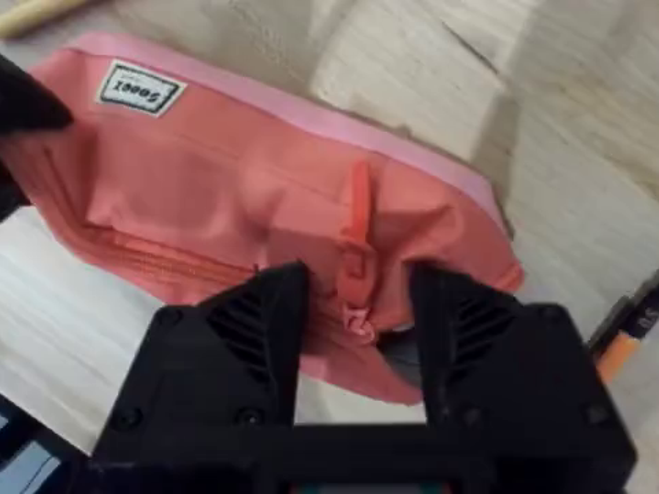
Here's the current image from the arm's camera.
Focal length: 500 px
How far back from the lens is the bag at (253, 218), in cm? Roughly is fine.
21 cm or so.
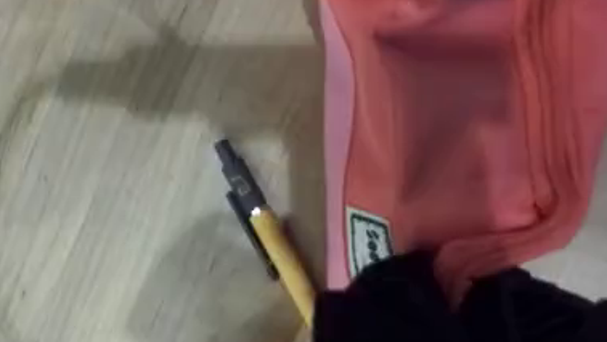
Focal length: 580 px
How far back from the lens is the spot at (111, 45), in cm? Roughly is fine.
25 cm or so.
